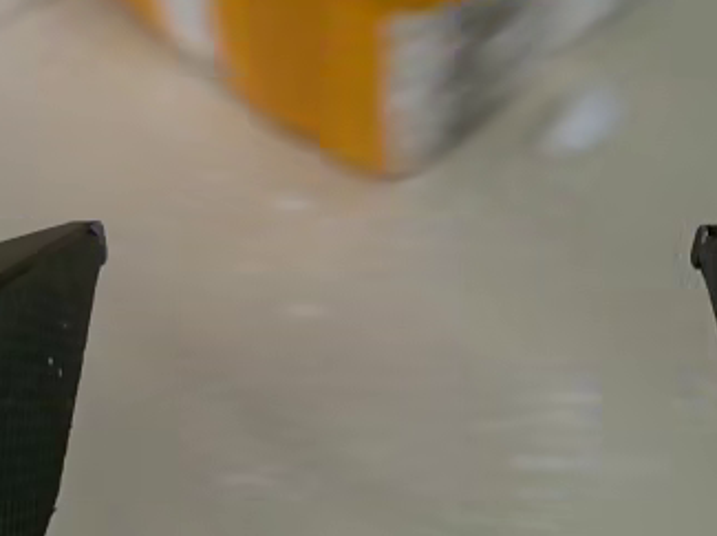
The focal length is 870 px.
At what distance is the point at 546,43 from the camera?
0.26 metres

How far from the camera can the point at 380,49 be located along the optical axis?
0.667 ft

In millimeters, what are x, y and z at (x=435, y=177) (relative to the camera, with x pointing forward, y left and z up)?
(259, -23, 27)

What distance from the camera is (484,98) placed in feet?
0.81

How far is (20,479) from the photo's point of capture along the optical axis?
7.8 centimetres

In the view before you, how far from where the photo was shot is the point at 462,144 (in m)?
0.26

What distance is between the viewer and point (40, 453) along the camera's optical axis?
8.3cm

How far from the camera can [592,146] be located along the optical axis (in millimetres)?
264

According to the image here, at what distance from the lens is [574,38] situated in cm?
27.3

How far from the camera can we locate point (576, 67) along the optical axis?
11.01 inches

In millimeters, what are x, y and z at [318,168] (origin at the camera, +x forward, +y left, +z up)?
(261, 12, 30)
